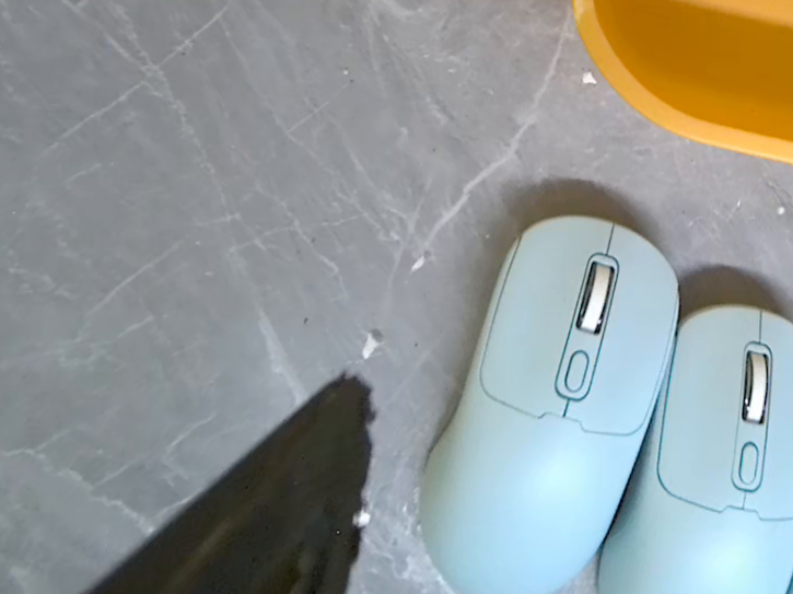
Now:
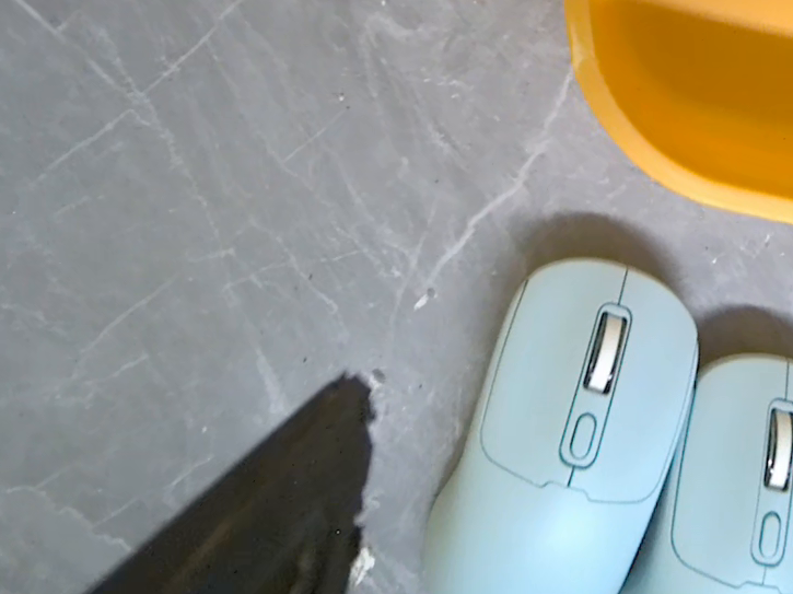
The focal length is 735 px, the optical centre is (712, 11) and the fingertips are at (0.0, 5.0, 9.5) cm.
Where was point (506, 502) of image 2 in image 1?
[503, 437]
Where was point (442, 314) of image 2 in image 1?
[438, 275]
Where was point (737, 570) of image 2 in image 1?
[719, 495]
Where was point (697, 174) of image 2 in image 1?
[687, 114]
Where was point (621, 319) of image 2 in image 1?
[609, 268]
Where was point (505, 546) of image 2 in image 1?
[502, 482]
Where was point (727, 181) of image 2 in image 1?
[714, 121]
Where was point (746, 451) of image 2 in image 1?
[725, 388]
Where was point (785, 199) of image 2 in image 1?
[764, 137]
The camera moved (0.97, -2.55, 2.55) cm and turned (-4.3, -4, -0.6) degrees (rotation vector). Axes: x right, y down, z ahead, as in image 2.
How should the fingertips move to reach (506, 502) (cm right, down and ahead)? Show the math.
In image 1: (503, 437)
Lens distortion: small
With the camera's turn undone = (503, 437) rotated by (4.3, 4, 0.6) degrees = (560, 358)
Parallax in y = 358 - 502 = -144 px
Pixels from centre = 358 - 11 = 347 px
Depth = (focal length * move down - pixels from centre * move ahead) / parallax = (735 * (-2.55) - 347 * 2.55) / (-144) = (-1874.25 - 884.85) / (-144) = -2759.1 / (-144) = 19.2 cm
Right of the camera: about -5.4 cm
Down from the camera: about 12.0 cm
From the fingertips = (right, down, depth) - fingertips = (-5.4, 12.0, 19.2) - (0.0, 5.0, 9.5) = (-5.4, 7.0, 9.7) cm
If I closed now, would that point be between the fingertips? no
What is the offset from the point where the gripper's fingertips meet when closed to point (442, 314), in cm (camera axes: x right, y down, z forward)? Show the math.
In image 1: (438, 275)
Lens distortion: small
With the camera's turn undone = (438, 275) rotated by (4.3, 4, 0.6) degrees = (498, 207)
Parallax in y = 207 - 314 = -107 px
Pixels from centre = 207 - 11 = 196 px
Depth = (focal length * move down - pixels from centre * move ahead) / parallax = (735 * (-2.55) - 196 * 2.55) / (-107) = (-1874.25 - 499.8) / (-107) = -2374.05 / (-107) = 22.2 cm
Right of the camera: about -8.1 cm
Down from the camera: about 8.6 cm
From the fingertips = (right, down, depth) - fingertips = (-8.1, 8.6, 22.2) - (0.0, 5.0, 9.5) = (-8.1, 3.6, 12.7) cm
If I closed now, would that point be between the fingertips? no
